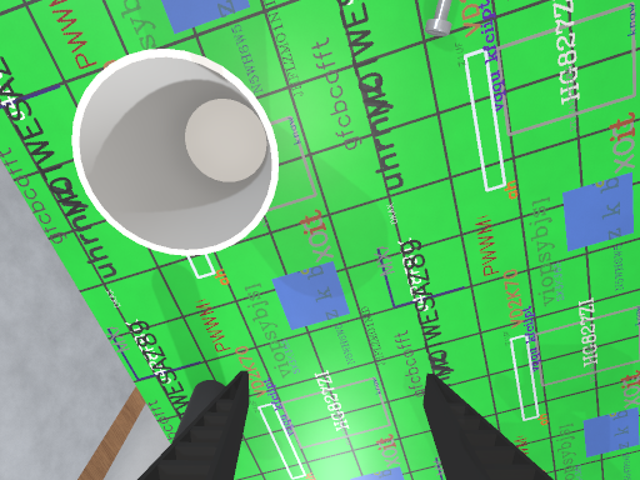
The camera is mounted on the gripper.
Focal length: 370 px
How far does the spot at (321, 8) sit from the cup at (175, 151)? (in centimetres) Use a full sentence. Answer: The Euclidean distance from the cup at (175, 151) to the spot at (321, 8) measures 12.8 cm.
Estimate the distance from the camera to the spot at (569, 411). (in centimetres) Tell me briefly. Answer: The spot at (569, 411) is at a depth of 34.4 cm.
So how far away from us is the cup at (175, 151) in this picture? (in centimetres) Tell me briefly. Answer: The cup at (175, 151) sits 23.8 cm from the camera.
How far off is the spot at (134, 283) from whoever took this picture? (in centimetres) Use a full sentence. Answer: The spot at (134, 283) appears at a camera distance of 29.0 cm.
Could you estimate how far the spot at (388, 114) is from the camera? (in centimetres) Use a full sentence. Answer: From the viewpoint of this photo, the spot at (388, 114) is 25.3 cm away.
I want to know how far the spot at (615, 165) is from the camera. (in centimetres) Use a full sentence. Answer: The spot at (615, 165) has a depth from the camera of 26.9 cm.
